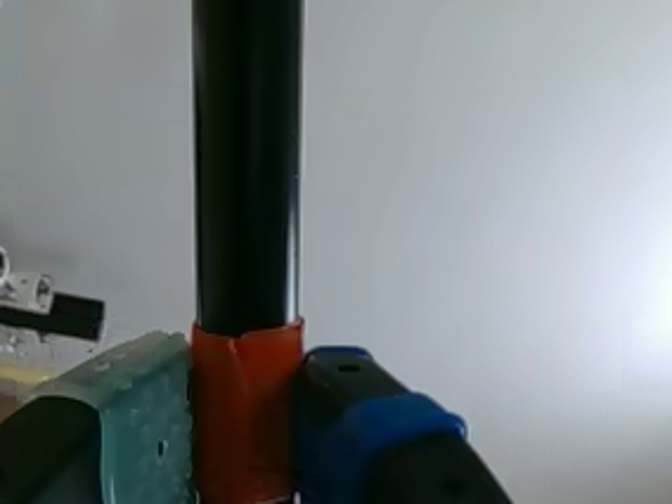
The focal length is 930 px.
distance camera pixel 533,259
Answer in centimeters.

172.5 cm.

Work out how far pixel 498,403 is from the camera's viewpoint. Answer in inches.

85.3 in.

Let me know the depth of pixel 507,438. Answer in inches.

90.8 in.

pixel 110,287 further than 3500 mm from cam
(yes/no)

No.

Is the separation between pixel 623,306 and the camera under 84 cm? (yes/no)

No.

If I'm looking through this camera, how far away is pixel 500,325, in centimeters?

191.5 cm.

